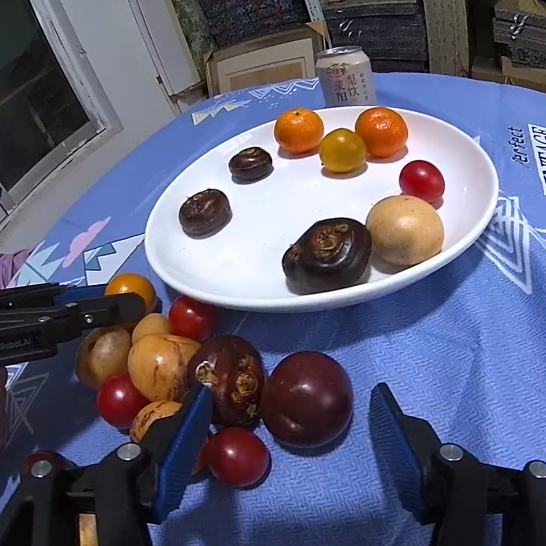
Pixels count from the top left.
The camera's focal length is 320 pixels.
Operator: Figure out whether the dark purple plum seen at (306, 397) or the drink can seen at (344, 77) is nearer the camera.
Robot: The dark purple plum
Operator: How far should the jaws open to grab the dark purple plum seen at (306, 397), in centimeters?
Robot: 3.7 cm
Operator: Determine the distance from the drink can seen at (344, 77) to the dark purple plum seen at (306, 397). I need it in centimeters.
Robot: 34.5 cm
